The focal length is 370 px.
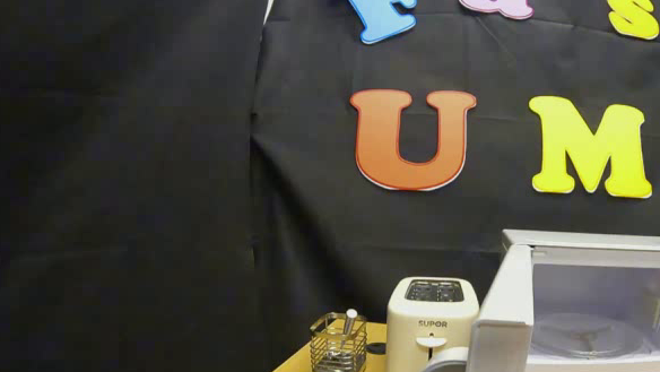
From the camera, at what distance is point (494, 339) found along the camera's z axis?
0.413 feet

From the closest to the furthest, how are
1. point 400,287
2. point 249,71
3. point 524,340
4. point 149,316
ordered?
1. point 524,340
2. point 400,287
3. point 149,316
4. point 249,71

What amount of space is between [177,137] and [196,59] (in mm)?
218

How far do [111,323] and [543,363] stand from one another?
2.547 feet

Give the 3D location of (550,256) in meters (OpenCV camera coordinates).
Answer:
(0.276, 0.093, 0.384)

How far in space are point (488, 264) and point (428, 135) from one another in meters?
0.378

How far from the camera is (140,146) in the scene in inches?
26.61

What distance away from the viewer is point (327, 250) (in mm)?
858

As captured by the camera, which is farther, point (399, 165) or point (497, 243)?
point (399, 165)

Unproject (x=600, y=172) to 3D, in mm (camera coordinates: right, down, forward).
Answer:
(651, -69, 709)

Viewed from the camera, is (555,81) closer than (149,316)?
No

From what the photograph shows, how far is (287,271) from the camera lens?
879 mm

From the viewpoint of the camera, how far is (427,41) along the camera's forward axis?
0.889 meters

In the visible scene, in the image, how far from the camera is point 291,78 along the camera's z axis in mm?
926

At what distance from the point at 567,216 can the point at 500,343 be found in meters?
0.774

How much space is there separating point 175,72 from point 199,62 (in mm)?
70

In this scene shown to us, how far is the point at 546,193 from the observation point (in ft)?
2.455

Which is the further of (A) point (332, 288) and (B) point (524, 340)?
(A) point (332, 288)

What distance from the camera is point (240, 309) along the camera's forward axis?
810 millimetres

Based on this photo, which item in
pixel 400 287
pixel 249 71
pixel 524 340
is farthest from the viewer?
pixel 249 71

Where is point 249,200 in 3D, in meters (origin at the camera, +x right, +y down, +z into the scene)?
(-0.197, 0.035, 0.868)

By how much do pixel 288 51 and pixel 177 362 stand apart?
0.909 metres

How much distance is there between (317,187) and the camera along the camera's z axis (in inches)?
34.24
